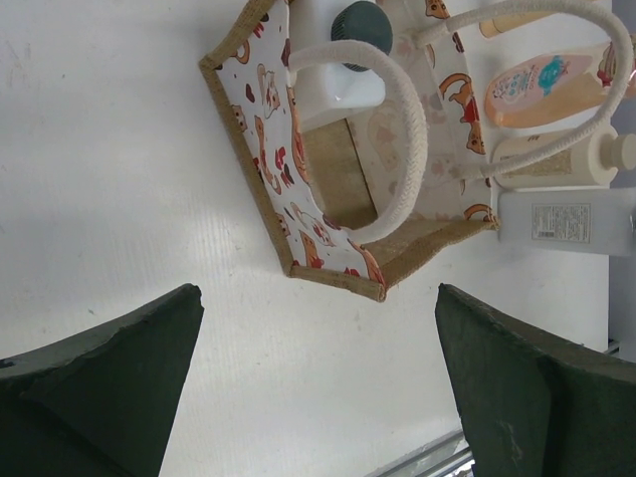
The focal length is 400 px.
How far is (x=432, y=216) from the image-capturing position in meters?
0.362

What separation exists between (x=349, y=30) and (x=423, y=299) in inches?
14.14

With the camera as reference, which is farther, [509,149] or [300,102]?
[509,149]

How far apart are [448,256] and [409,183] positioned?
0.386m

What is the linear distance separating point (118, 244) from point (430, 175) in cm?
27.7

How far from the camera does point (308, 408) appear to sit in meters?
0.428

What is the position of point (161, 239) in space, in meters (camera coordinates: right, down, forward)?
(-0.137, 0.001, 0.344)

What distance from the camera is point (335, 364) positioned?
440mm

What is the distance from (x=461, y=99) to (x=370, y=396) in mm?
341

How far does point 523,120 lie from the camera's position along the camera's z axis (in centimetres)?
48.5

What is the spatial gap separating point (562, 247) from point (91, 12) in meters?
0.540

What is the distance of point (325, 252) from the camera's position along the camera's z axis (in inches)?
12.53

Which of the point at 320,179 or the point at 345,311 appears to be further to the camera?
the point at 345,311

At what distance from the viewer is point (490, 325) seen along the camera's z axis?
0.100m

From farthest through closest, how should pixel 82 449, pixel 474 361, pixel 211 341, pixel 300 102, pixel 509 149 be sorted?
pixel 509 149
pixel 211 341
pixel 300 102
pixel 474 361
pixel 82 449

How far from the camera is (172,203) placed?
13.66 inches

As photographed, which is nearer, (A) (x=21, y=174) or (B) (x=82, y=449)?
(B) (x=82, y=449)

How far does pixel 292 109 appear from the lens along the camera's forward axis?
231 millimetres

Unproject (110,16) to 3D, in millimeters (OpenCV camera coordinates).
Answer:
(-167, -178, 314)

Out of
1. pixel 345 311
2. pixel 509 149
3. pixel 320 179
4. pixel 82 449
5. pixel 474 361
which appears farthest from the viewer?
pixel 509 149

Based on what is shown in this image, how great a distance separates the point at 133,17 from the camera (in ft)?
1.057

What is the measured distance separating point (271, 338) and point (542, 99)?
1.342 ft

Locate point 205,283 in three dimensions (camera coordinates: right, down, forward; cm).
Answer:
(-10.5, 4.2, 36.6)
